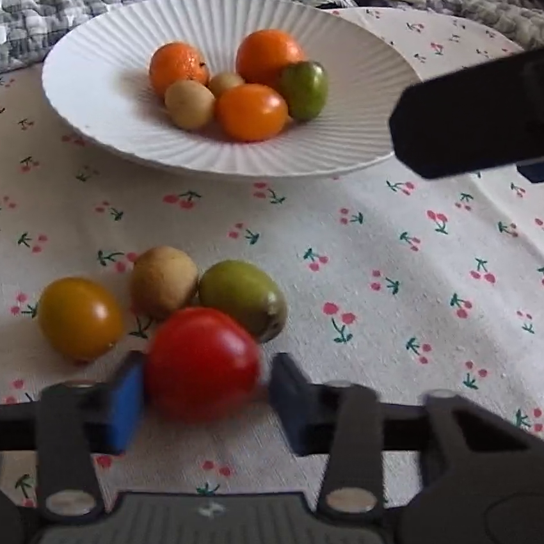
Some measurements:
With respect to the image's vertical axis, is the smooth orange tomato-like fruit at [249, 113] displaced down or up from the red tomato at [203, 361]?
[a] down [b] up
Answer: b
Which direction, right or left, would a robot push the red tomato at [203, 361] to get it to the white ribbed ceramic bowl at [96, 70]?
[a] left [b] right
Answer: a
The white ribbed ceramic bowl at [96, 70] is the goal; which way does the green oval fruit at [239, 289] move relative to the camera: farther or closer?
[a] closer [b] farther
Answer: b
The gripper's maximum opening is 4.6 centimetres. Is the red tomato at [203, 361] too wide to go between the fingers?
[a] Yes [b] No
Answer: b
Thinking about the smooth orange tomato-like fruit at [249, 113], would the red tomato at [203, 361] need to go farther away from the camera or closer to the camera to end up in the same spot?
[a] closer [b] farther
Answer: b
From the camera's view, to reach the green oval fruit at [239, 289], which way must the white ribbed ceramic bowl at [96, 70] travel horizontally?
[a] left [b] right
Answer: b
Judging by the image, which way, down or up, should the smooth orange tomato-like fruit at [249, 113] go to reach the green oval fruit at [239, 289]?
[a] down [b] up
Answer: a
